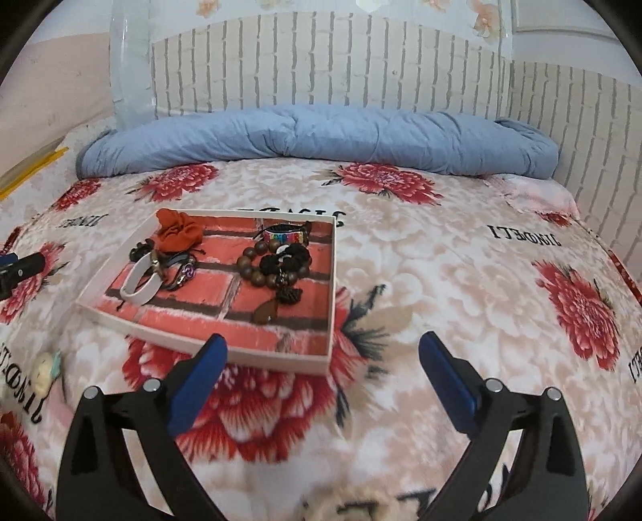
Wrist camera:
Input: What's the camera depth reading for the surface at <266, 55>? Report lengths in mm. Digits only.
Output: 783
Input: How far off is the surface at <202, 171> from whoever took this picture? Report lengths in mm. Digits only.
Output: 627
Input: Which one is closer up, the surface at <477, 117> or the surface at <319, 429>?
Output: surface at <319, 429>
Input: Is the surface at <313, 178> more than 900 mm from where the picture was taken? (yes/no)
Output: no
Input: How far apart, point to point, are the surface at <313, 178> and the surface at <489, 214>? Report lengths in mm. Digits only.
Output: 448
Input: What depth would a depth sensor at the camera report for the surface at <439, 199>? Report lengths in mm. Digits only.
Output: 523
